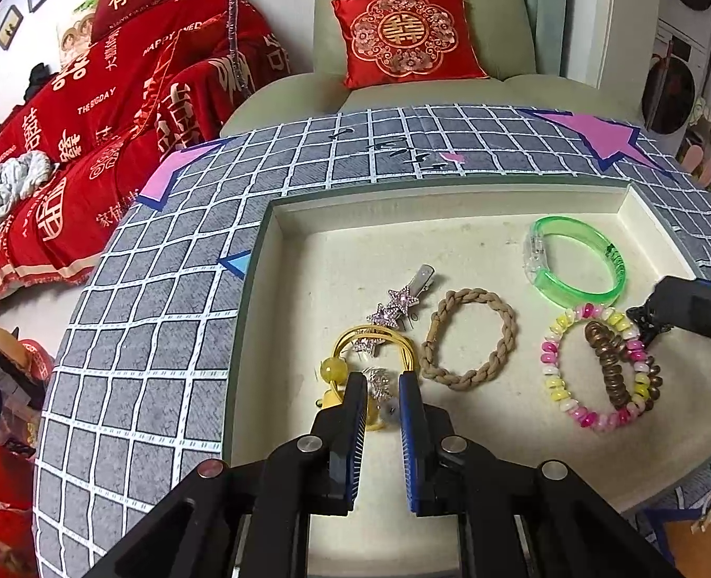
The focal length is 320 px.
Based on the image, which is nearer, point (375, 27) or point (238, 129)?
point (238, 129)

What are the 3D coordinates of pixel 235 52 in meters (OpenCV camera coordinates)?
(-0.338, -0.630, 0.658)

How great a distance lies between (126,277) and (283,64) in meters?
1.35

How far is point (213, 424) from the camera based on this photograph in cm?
15.4

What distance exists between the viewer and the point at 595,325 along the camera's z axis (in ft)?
0.45

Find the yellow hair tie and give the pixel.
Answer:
[371, 346]

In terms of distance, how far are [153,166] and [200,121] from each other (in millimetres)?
221

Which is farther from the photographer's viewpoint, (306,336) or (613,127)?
(613,127)

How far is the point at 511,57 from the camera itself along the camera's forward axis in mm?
786

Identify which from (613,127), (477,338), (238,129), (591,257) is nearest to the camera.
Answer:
(477,338)

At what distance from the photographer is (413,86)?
2.384ft

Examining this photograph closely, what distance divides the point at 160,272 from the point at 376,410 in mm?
209

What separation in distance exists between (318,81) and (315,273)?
29.88 inches

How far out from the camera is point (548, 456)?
0.12 meters

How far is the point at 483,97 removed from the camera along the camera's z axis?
0.64 metres

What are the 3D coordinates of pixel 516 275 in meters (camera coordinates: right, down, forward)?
(0.099, -0.009, 0.183)

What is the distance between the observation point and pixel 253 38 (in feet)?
3.21

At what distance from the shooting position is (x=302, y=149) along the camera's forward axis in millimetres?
326
